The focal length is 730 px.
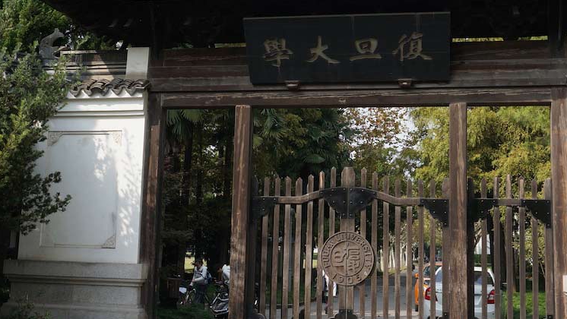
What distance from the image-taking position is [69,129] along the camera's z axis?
26.0 ft

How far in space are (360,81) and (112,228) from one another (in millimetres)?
2982

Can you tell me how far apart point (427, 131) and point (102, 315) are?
442 inches

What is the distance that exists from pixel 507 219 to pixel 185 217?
30.0ft

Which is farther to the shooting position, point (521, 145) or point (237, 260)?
point (521, 145)

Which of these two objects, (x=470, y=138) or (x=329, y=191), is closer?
(x=329, y=191)

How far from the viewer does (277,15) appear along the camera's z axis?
7.69 meters

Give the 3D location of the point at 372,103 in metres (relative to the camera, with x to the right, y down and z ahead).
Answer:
(0.90, -0.57, 7.36)

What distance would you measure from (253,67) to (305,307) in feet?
8.17

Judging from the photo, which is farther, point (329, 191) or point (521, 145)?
point (521, 145)

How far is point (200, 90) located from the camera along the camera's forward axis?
25.4 feet

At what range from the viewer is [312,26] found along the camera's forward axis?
7258 millimetres

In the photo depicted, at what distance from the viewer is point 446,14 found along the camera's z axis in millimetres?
6901

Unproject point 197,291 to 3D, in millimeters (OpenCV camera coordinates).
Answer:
(-1706, 2635, 14779)

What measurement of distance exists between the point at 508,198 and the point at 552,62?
1413 millimetres

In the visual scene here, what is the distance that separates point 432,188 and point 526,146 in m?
8.55

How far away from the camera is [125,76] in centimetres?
800

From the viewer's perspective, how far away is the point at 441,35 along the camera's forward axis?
6985 mm

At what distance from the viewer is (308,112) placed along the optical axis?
1954 cm

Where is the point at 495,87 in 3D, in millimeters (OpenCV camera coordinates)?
(2095, -710, 7091)

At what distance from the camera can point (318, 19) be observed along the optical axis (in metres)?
7.22
